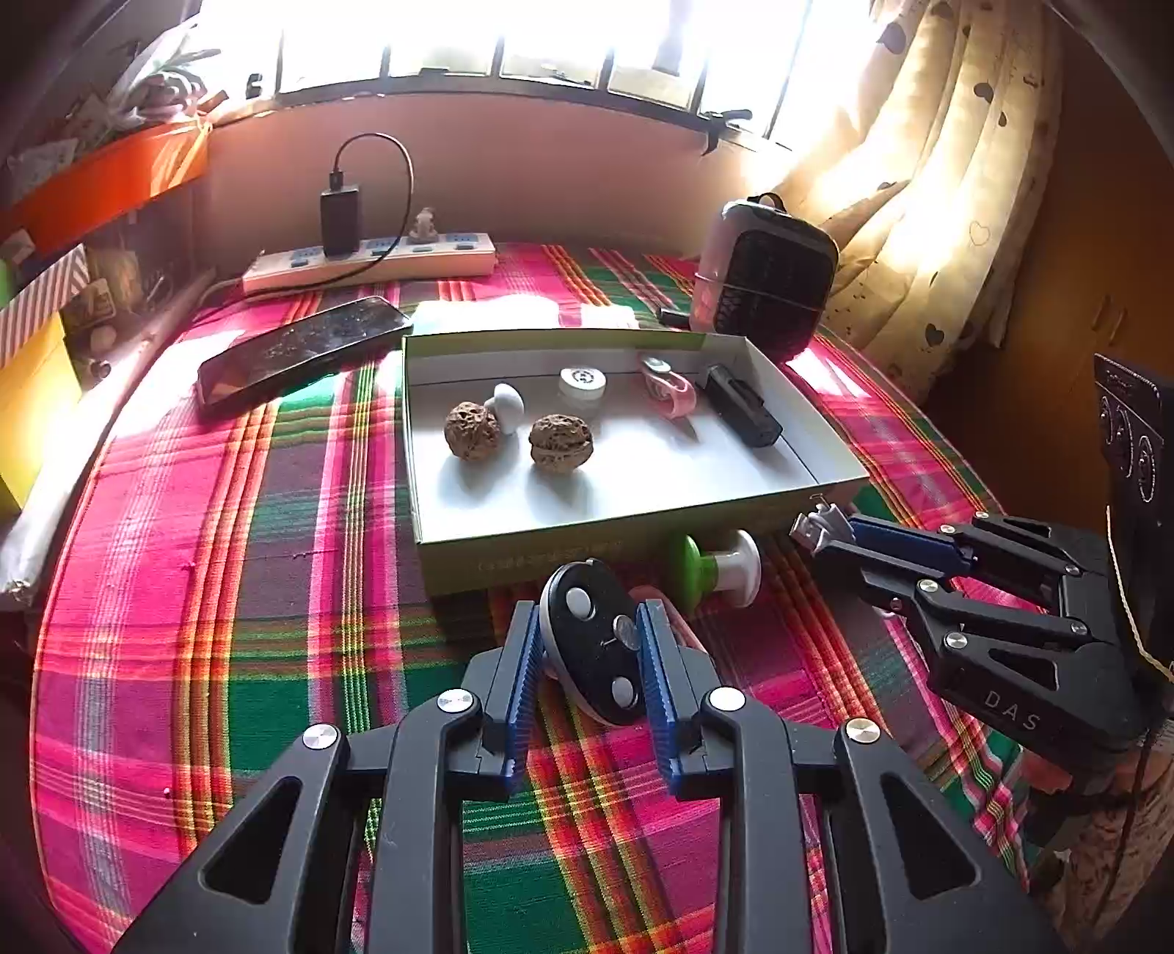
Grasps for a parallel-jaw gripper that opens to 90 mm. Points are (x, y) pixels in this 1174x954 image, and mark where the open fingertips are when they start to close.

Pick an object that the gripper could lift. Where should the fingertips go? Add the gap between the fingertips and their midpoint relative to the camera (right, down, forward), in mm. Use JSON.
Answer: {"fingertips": [[539, 393], [616, 409]], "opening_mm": 47, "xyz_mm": [-6, -58, 266]}

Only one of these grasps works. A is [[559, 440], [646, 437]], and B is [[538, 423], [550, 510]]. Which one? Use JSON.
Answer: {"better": "B", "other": "finger_hits_object"}

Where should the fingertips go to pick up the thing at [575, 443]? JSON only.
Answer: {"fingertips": [[507, 464], [605, 459]]}

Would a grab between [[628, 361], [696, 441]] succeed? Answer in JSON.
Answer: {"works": false, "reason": "blocked"}

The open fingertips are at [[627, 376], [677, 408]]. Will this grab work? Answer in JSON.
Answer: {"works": false, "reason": "finger_hits_object"}

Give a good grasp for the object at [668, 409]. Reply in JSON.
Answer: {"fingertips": [[653, 423], [702, 407]]}

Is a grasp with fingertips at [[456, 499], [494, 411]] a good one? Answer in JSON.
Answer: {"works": true}

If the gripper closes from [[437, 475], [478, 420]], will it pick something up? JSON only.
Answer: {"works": true}

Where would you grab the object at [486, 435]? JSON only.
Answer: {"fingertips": [[431, 426], [518, 479]]}

